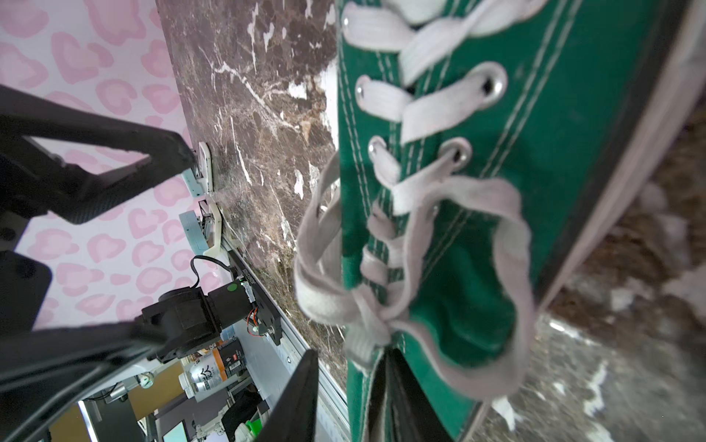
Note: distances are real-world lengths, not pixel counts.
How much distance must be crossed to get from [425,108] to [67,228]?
72.6cm

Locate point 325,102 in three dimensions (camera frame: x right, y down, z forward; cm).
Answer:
(-1.7, -7.0, 15.6)

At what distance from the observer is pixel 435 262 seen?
0.298 ft

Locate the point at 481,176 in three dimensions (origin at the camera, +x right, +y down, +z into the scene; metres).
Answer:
(0.037, -0.012, 0.070)

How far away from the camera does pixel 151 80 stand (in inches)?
19.12

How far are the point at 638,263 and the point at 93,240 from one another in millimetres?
777

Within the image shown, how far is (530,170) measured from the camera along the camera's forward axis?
0.061 meters

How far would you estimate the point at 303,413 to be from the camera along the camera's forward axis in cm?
6.8

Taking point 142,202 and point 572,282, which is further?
point 142,202

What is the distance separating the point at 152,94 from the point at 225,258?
342 mm

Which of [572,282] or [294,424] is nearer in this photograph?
[294,424]

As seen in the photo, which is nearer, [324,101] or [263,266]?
[324,101]

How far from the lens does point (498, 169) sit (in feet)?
0.219

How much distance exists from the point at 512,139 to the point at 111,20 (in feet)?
2.163

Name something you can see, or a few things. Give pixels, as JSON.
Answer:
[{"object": "laces", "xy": [458, 188]}]

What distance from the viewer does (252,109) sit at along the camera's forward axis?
0.238m

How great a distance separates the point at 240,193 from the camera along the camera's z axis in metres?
0.345

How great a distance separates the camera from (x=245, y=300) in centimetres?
41.5
